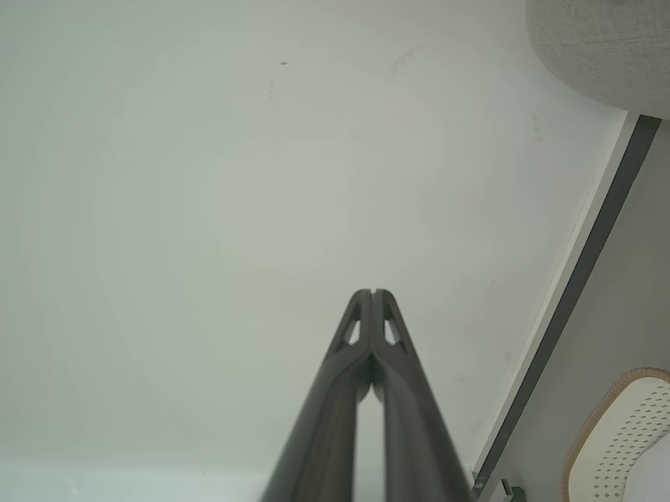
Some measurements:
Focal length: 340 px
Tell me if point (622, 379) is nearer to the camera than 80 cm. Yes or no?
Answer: yes
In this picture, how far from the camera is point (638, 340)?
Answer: ~49 cm
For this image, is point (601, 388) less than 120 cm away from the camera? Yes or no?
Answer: yes
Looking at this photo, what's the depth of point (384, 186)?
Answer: ~57 cm
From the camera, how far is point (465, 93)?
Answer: ~50 cm
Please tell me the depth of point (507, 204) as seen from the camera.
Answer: ~57 cm
